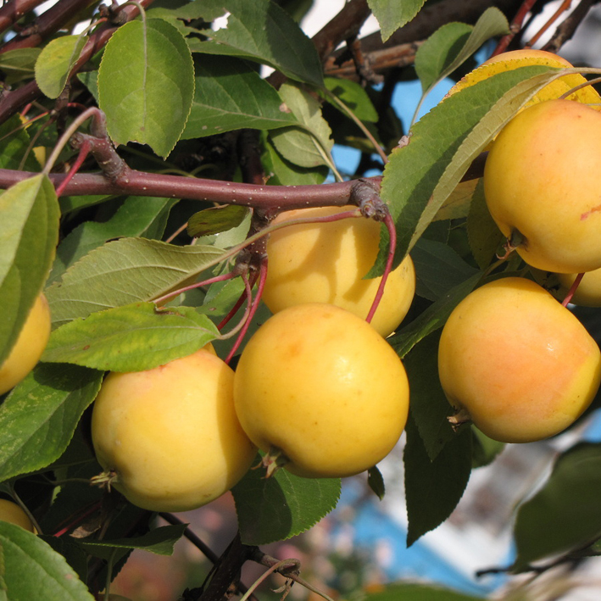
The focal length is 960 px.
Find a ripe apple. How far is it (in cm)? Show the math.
Location: (320, 392)
Edges: (259, 329), (385, 456)
Size in the image = sqrt((385 - 259)^2 + (456 - 329)^2) = 179 px
Actual size ≈ 5.2 cm
Depth = focal length * actual size / size in the image = 960 * 5.2 / 179 = 27.9 cm
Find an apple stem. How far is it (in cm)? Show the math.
Location: (387, 265)
Edges: (370, 322), (385, 205)
Size in the image = sqrt((385 - 370)^2 + (322 - 205)^2) = 118 px
Actual size ≈ 3.6 cm
Depth = focal length * actual size / size in the image = 960 * 3.6 / 118 = 29.3 cm
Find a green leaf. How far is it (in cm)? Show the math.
Location: (450, 148)
Edges: (374, 274), (533, 65)
Size in the image = sqrt((533 - 374)^2 + (274 - 65)^2) = 263 px
Actual size ≈ 8.3 cm
Depth = focal length * actual size / size in the image = 960 * 8.3 / 263 = 30.3 cm
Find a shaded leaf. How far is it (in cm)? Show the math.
Location: (130, 338)
Edges: (45, 350), (216, 328)
Size in the image = sqrt((216 - 45)^2 + (350 - 328)^2) = 172 px
Actual size ≈ 5.3 cm
Depth = focal length * actual size / size in the image = 960 * 5.3 / 172 = 29.6 cm
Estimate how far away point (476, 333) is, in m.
0.297
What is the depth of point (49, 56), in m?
0.365
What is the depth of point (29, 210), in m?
0.267
